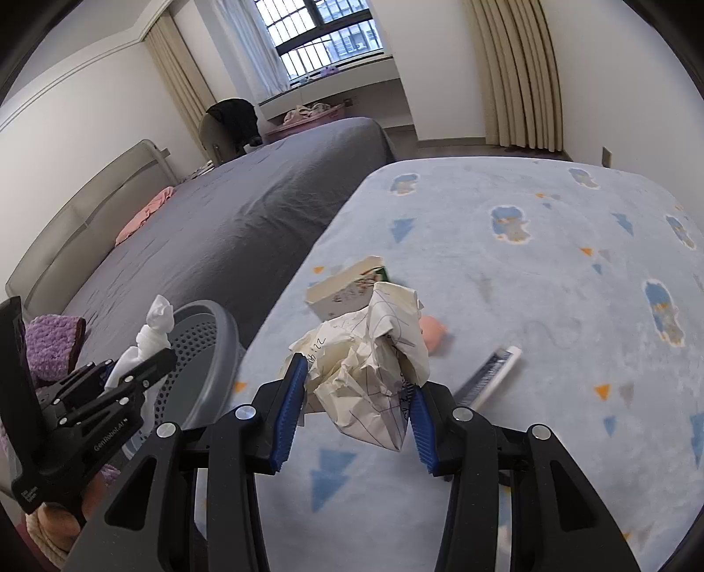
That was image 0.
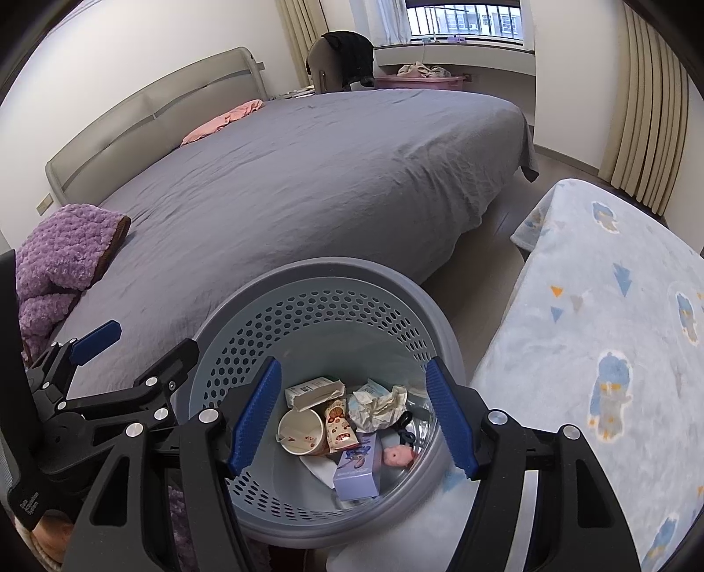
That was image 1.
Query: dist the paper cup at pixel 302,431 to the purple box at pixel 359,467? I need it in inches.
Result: approximately 4.9 inches
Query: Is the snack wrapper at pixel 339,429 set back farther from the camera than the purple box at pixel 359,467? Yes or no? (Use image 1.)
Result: yes
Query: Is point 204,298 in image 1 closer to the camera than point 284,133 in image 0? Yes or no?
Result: yes
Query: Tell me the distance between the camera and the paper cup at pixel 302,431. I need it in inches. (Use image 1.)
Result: approximately 13.8 inches
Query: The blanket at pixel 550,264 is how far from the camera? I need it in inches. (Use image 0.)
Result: approximately 9.3 inches
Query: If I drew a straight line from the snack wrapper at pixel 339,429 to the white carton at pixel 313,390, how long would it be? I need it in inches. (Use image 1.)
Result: approximately 2.7 inches
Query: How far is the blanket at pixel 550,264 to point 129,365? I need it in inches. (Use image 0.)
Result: approximately 16.1 inches
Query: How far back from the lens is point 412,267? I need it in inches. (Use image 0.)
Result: approximately 11.8 inches
